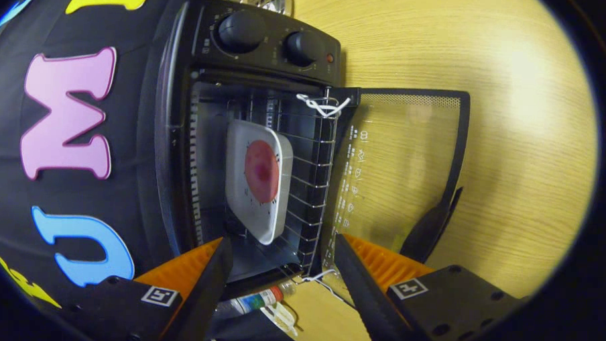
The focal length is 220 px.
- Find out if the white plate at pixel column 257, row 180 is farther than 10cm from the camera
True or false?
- True
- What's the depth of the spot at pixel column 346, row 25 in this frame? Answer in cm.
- Roughly 22.5cm
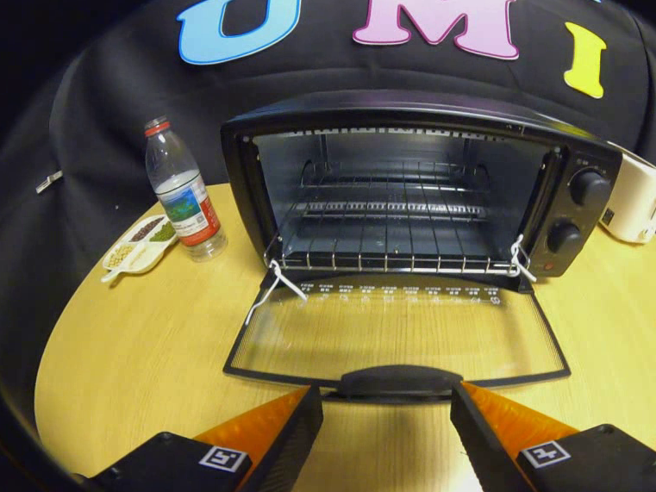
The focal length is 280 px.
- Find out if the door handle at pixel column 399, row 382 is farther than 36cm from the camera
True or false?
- False
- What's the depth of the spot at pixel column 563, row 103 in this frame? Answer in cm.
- Roughly 42.1cm
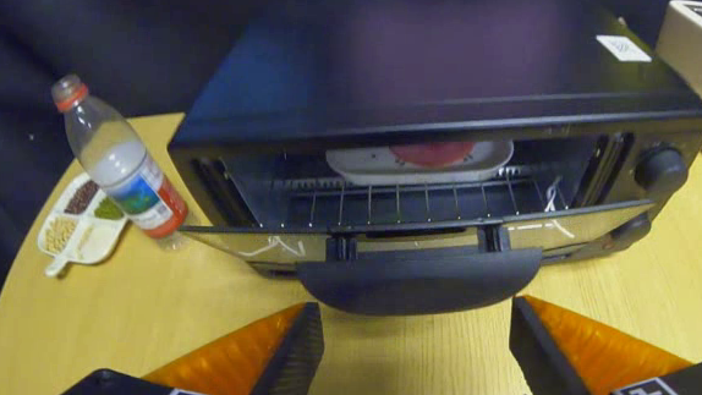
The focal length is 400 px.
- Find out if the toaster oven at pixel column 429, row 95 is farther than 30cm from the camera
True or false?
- False
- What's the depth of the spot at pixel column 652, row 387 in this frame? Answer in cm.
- Roughly 6.2cm
